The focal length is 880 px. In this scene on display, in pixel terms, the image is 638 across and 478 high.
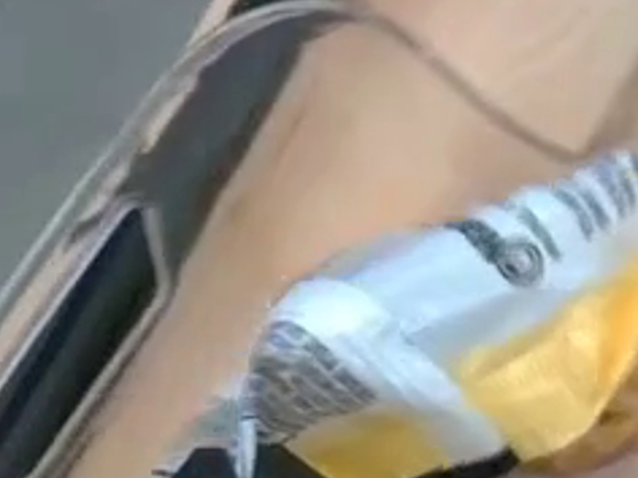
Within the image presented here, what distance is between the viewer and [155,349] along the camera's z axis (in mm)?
266

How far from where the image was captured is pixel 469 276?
0.327 ft

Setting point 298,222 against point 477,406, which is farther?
point 298,222

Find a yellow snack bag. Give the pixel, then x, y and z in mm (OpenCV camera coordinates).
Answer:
(542,333), at (24, 11, 101)

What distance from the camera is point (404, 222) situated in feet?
0.838

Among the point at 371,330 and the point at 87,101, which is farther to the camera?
the point at 87,101

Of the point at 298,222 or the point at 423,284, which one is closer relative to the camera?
the point at 423,284

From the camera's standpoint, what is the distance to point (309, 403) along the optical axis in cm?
10.0

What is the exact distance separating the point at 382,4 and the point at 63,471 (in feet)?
0.580

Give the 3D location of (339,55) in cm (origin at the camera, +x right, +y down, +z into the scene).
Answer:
(0.5, -5.7, 28.7)

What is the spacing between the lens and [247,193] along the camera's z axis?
0.278m

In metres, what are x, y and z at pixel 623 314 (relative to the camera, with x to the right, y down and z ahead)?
(0.033, 0.009, 0.104)

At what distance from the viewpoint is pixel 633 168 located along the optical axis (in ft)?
0.349

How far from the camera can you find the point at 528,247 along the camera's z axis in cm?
10.2

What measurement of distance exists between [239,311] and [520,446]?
16.5 cm

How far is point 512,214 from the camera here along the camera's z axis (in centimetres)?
10.5

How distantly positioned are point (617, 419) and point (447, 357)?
0.029 m

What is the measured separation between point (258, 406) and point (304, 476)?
11 millimetres
